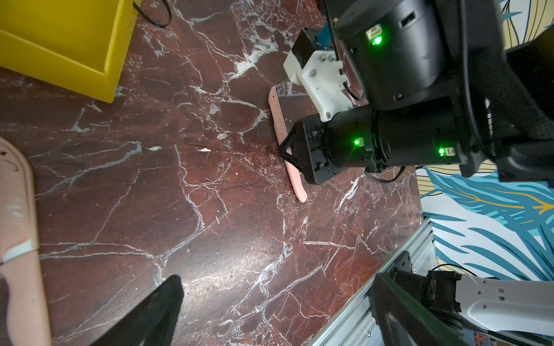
Distance of the point at (x=248, y=322) from the lens? Answer: 0.243 m.
What's the distance to the point at (x=101, y=165) from the camera position? Answer: 0.173 m.
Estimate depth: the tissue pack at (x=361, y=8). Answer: Not found.
does the camera sit more than 0.09 m from the white printed bracket at (x=321, y=75)
(yes/no) Answer: Yes.
